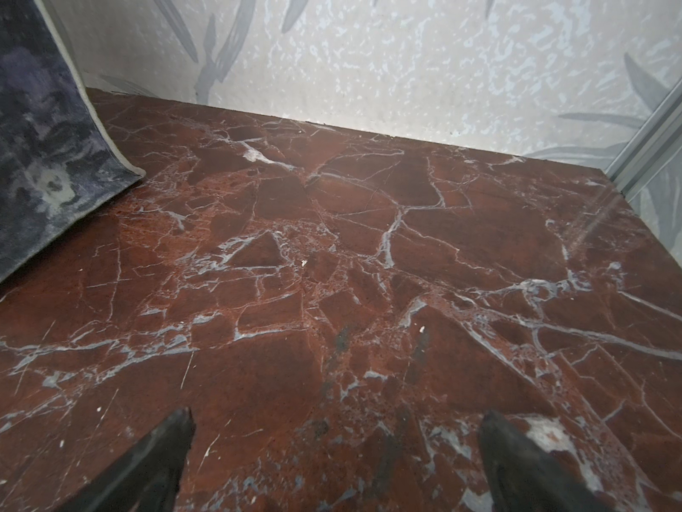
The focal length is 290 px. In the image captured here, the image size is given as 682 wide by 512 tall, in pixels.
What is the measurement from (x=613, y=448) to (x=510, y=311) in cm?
8.8

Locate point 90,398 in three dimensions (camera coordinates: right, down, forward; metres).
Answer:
(-0.141, 0.074, 0.156)

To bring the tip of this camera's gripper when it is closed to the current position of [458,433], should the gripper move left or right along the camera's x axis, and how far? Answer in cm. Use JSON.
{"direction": "right", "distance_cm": 6.9}

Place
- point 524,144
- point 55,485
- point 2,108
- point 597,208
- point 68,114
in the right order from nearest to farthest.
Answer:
point 55,485 → point 2,108 → point 68,114 → point 597,208 → point 524,144

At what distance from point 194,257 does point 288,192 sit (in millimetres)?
111

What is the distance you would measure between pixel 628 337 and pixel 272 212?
30.0cm

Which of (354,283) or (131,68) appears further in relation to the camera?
(131,68)

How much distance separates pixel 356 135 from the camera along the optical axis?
0.386 m

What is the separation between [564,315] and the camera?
0.228m

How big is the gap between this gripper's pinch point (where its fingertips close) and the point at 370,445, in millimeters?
79

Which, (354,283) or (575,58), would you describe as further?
(575,58)

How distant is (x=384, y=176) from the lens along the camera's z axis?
331mm

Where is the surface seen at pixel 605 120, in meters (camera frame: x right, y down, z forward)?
(0.338, -0.161, 0.380)

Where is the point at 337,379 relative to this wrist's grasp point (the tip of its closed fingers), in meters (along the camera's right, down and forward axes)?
(0.000, 0.020, 0.083)

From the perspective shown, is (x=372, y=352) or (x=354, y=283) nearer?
(x=372, y=352)

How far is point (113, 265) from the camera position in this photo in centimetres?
21.3

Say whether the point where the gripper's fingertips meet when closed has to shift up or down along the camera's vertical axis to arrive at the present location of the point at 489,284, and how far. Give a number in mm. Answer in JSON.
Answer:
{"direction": "up", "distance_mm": 29}

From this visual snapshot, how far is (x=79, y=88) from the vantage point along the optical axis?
0.224 metres

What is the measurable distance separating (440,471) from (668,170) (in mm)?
452

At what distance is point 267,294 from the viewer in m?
0.212

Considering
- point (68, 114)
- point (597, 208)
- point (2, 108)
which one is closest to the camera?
point (2, 108)

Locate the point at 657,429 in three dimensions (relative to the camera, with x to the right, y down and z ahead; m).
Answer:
(0.191, 0.098, 0.179)

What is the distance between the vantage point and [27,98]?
196mm

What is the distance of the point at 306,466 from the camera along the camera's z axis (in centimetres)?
14.8

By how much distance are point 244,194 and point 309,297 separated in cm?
13.3

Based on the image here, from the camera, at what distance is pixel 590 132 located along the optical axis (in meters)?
0.391

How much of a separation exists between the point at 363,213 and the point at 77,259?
0.781 feet
